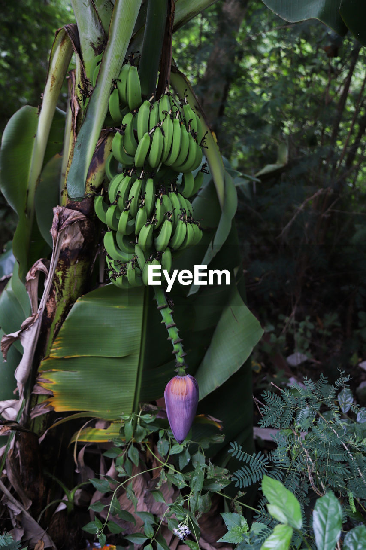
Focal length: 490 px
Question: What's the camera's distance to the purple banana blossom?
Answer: 1.28 m

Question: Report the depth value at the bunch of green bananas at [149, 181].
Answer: 1.36 m

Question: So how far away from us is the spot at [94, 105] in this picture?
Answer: 1.35 m

